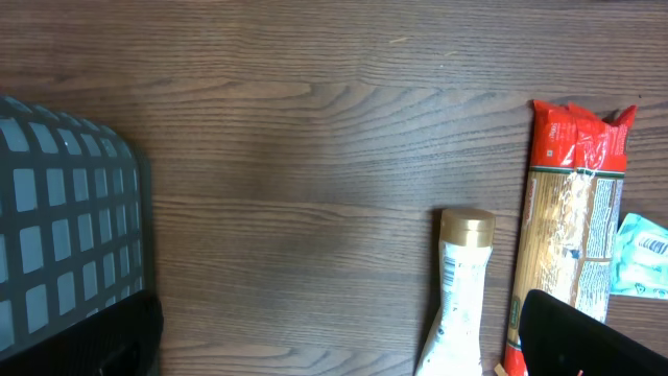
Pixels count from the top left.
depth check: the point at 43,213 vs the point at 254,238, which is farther the point at 254,238
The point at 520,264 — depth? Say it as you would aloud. thirty-four centimetres
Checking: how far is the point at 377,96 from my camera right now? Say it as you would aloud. thirty-five centimetres
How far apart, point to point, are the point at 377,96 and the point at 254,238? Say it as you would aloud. twenty centimetres
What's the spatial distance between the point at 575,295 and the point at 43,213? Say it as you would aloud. forty-four centimetres
